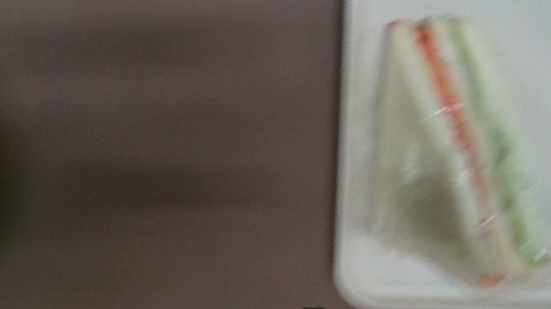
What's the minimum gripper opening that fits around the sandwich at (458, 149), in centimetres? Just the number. 8.8
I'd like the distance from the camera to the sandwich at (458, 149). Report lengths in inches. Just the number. 12.4
